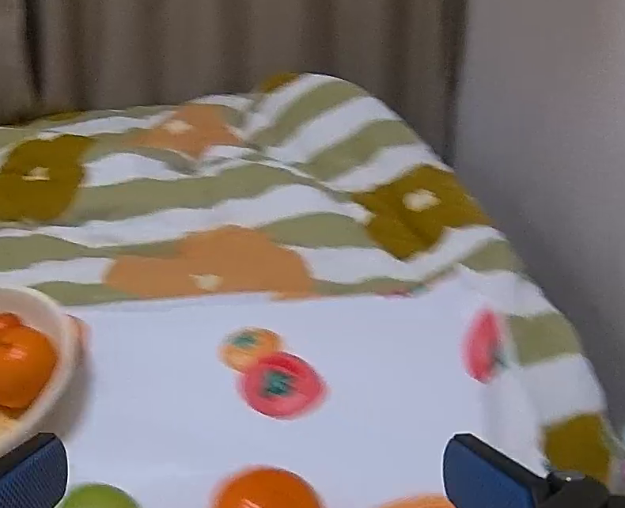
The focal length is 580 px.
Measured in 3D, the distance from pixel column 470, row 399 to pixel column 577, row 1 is 801 millimetres.
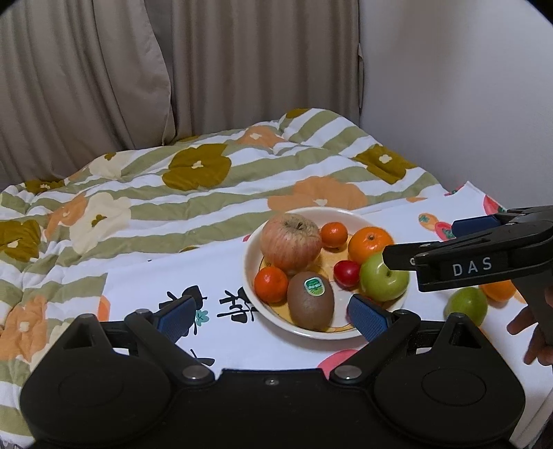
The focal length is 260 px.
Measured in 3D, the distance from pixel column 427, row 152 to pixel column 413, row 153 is 94 millimetres.
